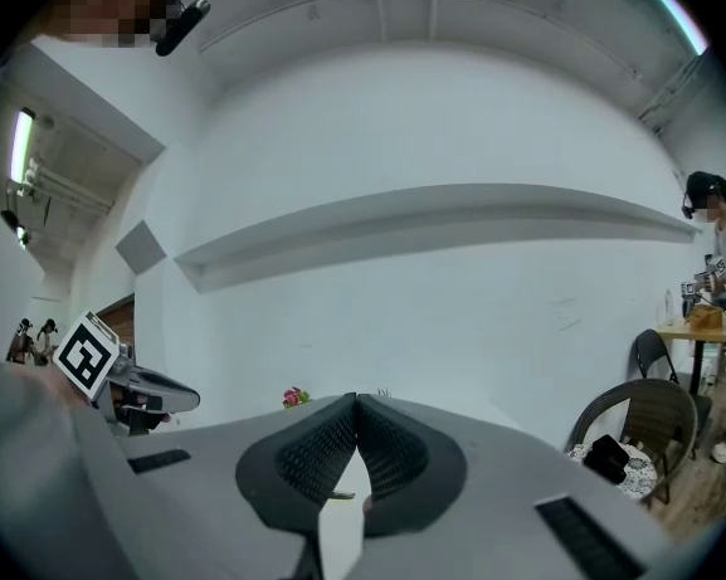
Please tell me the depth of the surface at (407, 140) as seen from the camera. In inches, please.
Around 23.5 in.

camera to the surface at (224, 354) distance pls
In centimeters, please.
Around 73.5 cm.

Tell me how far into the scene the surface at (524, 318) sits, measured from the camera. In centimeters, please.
Around 60.4 cm.

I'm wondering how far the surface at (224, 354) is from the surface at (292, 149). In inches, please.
Around 37.5 in.

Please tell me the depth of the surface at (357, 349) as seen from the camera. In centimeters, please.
Around 66.4 cm.

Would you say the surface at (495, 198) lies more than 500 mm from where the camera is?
Yes.

